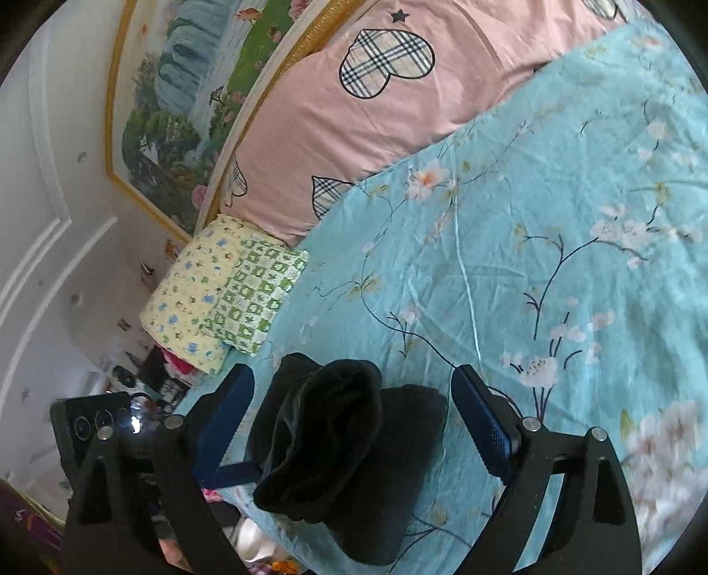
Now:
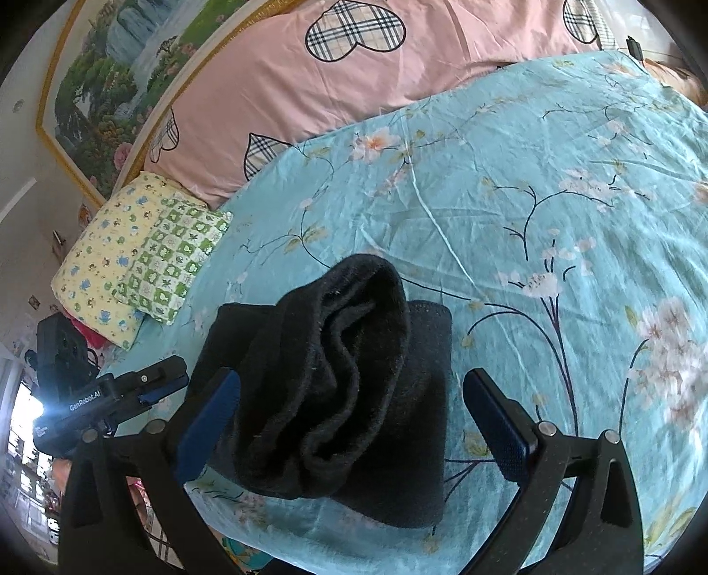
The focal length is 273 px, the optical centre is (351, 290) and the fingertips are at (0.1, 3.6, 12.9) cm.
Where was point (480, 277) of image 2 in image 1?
[487, 354]
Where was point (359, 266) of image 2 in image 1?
[339, 371]
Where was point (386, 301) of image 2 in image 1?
[367, 394]
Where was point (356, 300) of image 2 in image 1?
[342, 392]
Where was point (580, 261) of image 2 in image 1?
[589, 344]
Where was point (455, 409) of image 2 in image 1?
[434, 480]
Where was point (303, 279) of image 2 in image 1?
[358, 331]
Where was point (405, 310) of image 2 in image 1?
[377, 405]
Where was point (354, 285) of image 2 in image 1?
[337, 384]
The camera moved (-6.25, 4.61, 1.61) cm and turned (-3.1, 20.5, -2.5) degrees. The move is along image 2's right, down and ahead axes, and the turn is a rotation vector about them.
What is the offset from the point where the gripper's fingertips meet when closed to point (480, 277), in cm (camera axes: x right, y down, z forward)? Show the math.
Match in image 1: (487, 354)
Lens distortion: significant, but it mostly cancels in the depth
Corrected for the turn = (487, 354) rotated by (3.1, -20.5, 2.5) degrees = (377, 336)
Disparity in x = 377 - 480 = -103 px
Pixels from centre = 377 - 351 = 26 px
Depth = (focal length * move right - pixels from centre * move ahead) / disparity = (273 * (-6.25) - 26 * 1.61) / (-103) = (-1706.25 - 41.86) / (-103) = -1748.11 / (-103) = 17.0 cm
Right of the camera: about 8.8 cm
Down from the camera: about -0.9 cm
From the fingertips = (right, down, depth) - fingertips = (8.8, -0.9, 17.0) - (0.1, 3.6, 12.9) = (8.7, -4.5, 4.1) cm
If I closed now, would that point be between the fingertips? no
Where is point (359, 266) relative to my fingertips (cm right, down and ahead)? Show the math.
Match in image 1: (339, 371)
Lens distortion: small
Corrected for the turn = (339, 371) rotated by (3.1, -20.5, 2.5) degrees = (232, 358)
Disparity in x = 232 - 359 = -127 px
Pixels from centre = 232 - 351 = -119 px
Depth = (focal length * move right - pixels from centre * move ahead) / disparity = (273 * (-6.25) - (-119) * 1.61) / (-127) = (-1706.25 - (-191.59)) / (-127) = -1514.66 / (-127) = 11.9 cm
Right of the camera = (x - centre x) * depth / focal length = (359 - 351) * 11.9 / 273 = 0.3 cm
Down from the camera = (y - centre y) * depth / focal length = (266 - 290) * 11.9 / 273 = -1.0 cm
From the fingertips = (right, down, depth) - fingertips = (0.3, -1.0, 11.9) - (0.1, 3.6, 12.9) = (0.2, -4.6, -1.0) cm
If I closed now, would that point be between the fingertips? no
